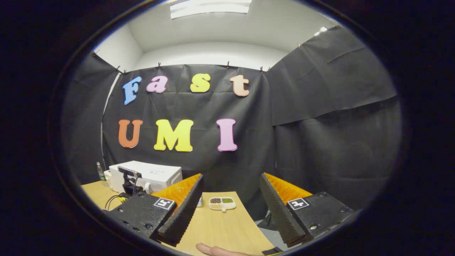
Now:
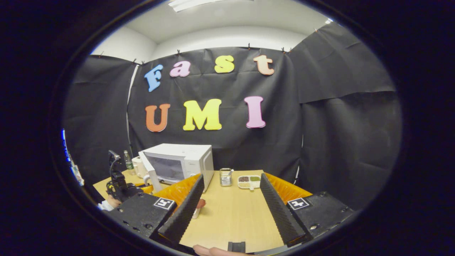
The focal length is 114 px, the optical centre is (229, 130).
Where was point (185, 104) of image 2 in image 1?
[157, 122]
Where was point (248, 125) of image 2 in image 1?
[219, 148]
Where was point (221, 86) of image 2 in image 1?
[195, 107]
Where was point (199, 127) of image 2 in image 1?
[170, 148]
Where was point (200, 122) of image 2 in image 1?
[171, 143]
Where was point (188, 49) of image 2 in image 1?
[169, 63]
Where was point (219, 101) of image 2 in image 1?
[191, 122]
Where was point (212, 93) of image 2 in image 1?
[184, 113]
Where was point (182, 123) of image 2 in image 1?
[153, 142]
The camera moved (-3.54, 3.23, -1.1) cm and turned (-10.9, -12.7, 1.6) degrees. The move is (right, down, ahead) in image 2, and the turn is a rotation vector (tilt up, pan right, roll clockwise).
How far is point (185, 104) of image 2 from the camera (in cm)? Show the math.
Match in image 1: (157, 122)
Lens distortion: too large to triangulate
Estimated depth ≈ 98.0 cm
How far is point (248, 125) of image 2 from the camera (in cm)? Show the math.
Match in image 1: (219, 148)
Lens distortion: small
Without the rotation = (219, 148) rotated by (10.9, 12.7, -1.6) degrees = (245, 126)
Parallax in x = 245 − 248 = -3 px, too small to triangulate
Estimated depth ≈ 95.8 cm
